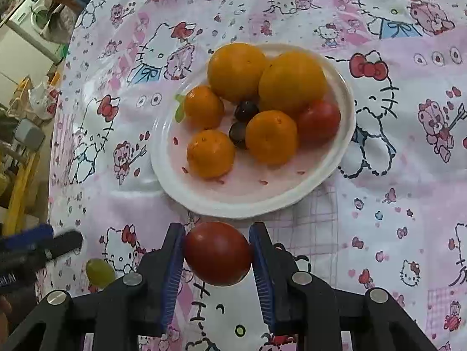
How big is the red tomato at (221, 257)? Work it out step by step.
Physical size ≈ 3.4 cm
Edge pixels: (192, 228), (242, 279)
Size in the image = √((242 - 192)² + (279 - 228)²) = 71 px
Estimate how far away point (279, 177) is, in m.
0.211
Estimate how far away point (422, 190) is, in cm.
15.3
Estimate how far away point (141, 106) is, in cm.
30.9
